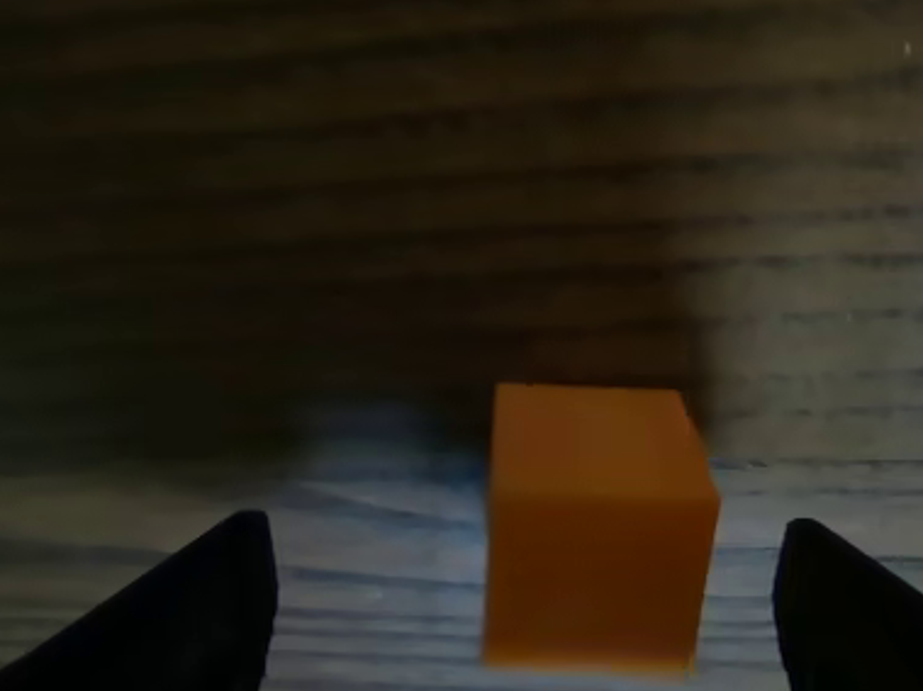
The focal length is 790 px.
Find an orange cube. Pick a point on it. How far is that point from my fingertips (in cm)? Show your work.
Where the fingertips would meet: pixel (518, 566), depth: about 9.6 cm
Orange cube: pixel (595, 529), depth: about 8.5 cm
Forward = object depth - fingertip depth = 8.5 - 9.6 = -1.1 cm
Right of the fingertips: about 0.8 cm
Down from the fingertips: about -0.8 cm
Total distance = sqrt(forward^2 + right^2 + down^2) = sqrt((-1.1)^2 + 0.8^2 + (-0.8)^2) = 1.6 cm
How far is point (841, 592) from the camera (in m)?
0.076
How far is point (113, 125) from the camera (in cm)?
9.7
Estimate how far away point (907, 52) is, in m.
0.094
